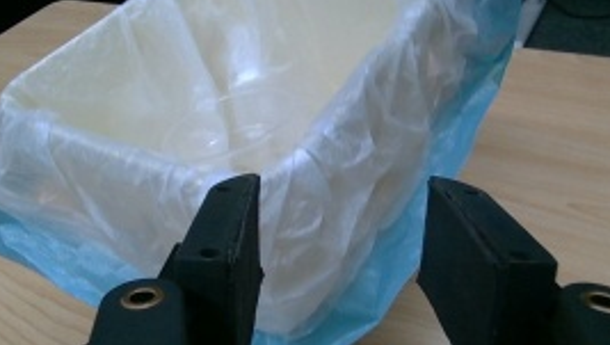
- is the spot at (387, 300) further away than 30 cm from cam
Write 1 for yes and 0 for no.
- 0
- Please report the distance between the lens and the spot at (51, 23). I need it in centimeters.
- around 63.3 cm
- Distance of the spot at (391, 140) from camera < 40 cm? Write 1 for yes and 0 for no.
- 1
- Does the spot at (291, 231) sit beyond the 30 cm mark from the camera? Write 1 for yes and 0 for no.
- 0
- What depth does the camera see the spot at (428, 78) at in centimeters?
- around 21.4 cm
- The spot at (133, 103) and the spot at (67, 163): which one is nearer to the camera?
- the spot at (67, 163)
